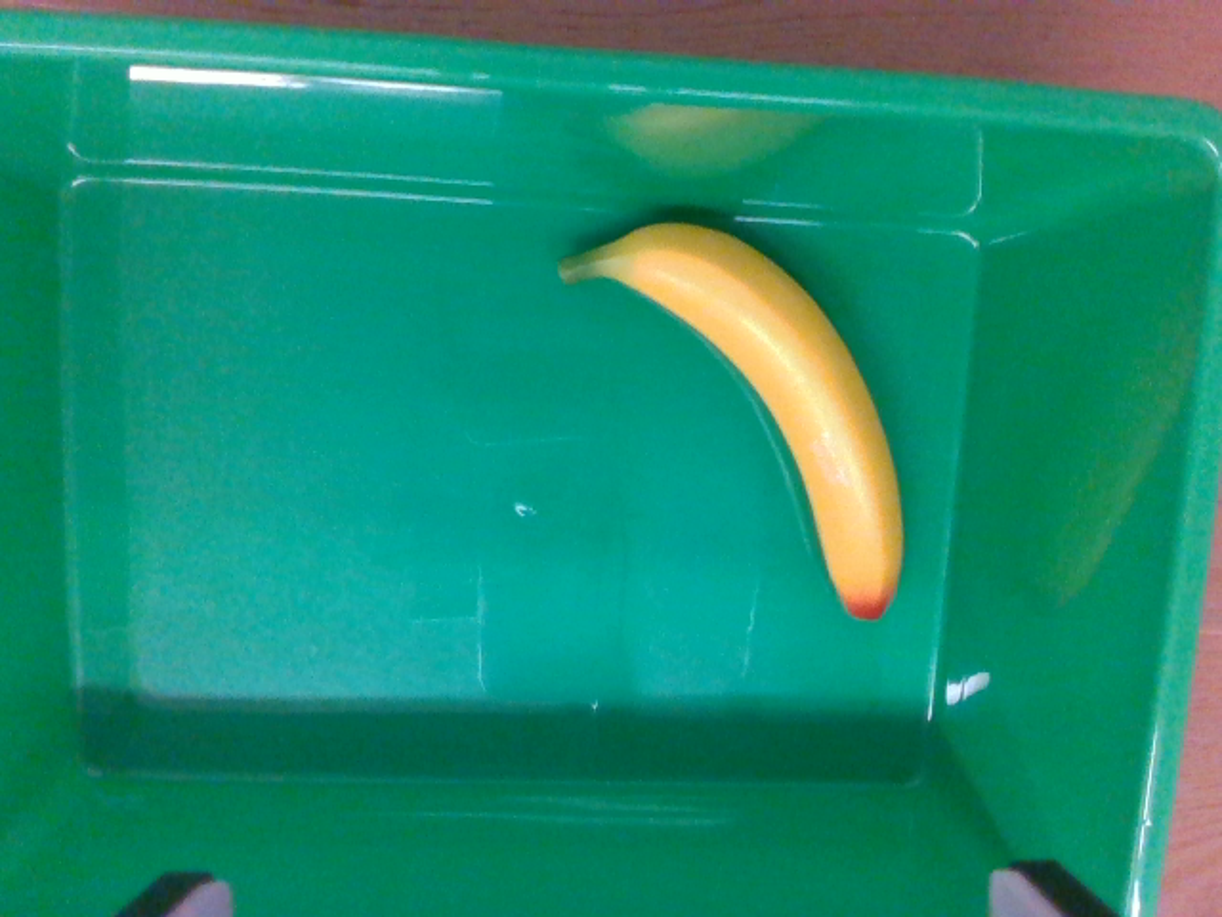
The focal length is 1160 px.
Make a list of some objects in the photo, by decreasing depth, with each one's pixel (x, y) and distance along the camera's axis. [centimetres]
1. green plastic bin: [358, 556]; 45.7 cm
2. yellow banana: [722, 287]; 41.5 cm

